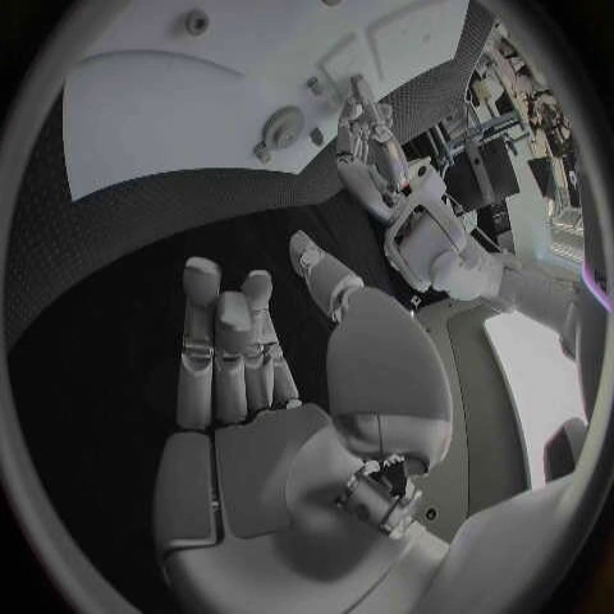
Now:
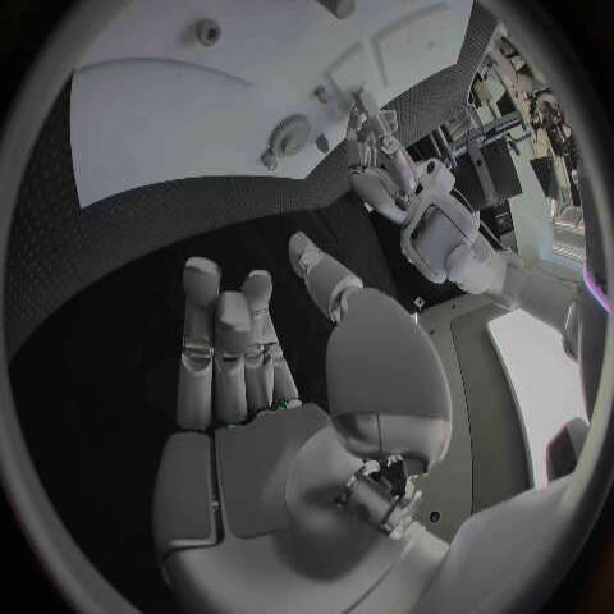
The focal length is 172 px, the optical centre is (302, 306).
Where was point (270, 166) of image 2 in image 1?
[263, 160]
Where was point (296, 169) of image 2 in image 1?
[290, 163]
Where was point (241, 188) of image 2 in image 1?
[235, 182]
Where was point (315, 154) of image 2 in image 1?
[309, 148]
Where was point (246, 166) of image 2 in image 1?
[239, 159]
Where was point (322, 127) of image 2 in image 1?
[316, 120]
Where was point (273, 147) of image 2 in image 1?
[265, 140]
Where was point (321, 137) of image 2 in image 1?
[316, 130]
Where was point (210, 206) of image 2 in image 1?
[204, 200]
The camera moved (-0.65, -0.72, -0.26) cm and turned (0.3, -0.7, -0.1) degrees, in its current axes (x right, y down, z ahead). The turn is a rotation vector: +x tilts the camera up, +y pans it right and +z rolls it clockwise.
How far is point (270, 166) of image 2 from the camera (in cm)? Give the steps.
Same point in image 1: (263, 160)
Lens distortion: too large to triangulate
Depth by eye ≈ 21.1 cm
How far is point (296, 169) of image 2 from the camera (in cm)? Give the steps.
Same point in image 1: (290, 163)
Lens distortion: too large to triangulate
Depth by eye ≈ 30.0 cm
